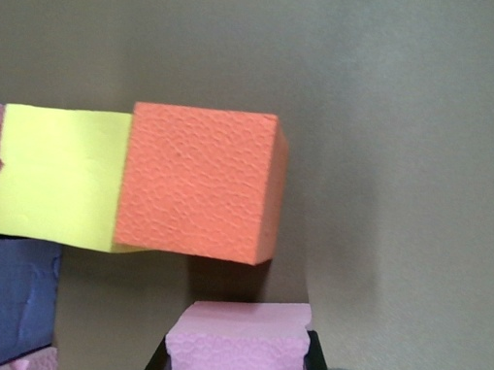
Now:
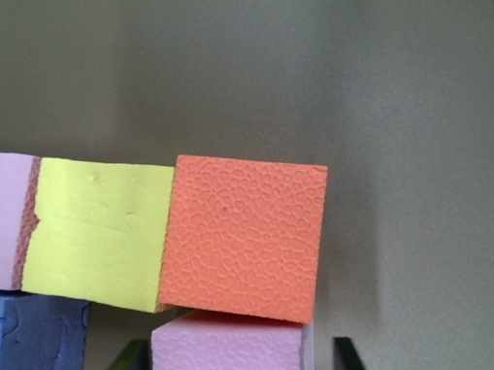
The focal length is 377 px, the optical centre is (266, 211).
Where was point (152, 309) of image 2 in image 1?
[108, 248]
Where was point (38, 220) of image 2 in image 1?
[2, 165]
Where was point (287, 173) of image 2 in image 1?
[238, 121]
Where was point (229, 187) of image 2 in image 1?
[183, 134]
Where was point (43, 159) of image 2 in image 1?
[7, 106]
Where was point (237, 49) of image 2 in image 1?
[208, 8]
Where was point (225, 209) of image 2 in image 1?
[179, 155]
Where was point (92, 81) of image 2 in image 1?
[66, 38]
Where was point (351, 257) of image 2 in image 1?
[312, 214]
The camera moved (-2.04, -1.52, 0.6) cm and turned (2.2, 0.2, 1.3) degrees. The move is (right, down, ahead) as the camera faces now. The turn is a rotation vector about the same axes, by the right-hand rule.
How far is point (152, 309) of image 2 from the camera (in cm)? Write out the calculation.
In image 1: (108, 248)
Lens distortion: small
With the camera's turn undone = (108, 248) rotated by (-2.2, -0.2, -1.3) degrees = (107, 266)
Parallax in x = 107 - 152 = -45 px
Pixels from centre = 107 - 266 = -159 px
Depth = (focal length * move right - pixels from centre * move ahead) / parallax = (377 * (-2.04) - (-159) * 0.6) / (-45) = (-769.08 - (-95.4)) / (-45) = -673.68 / (-45) = 15.0 cm
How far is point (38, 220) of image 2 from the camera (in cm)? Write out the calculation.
In image 1: (2, 165)
Lens distortion: small
With the camera's turn undone = (2, 165) rotated by (-2.2, -0.2, -1.3) degrees = (0, 186)
Parallax in x = 0 - 38 = -38 px
Pixels from centre = 0 - 266 = -266 px
Depth = (focal length * move right - pixels from centre * move ahead) / parallax = (377 * (-2.04) - (-266) * 0.6) / (-38) = (-769.08 - (-159.6)) / (-38) = -609.48 / (-38) = 16.0 cm
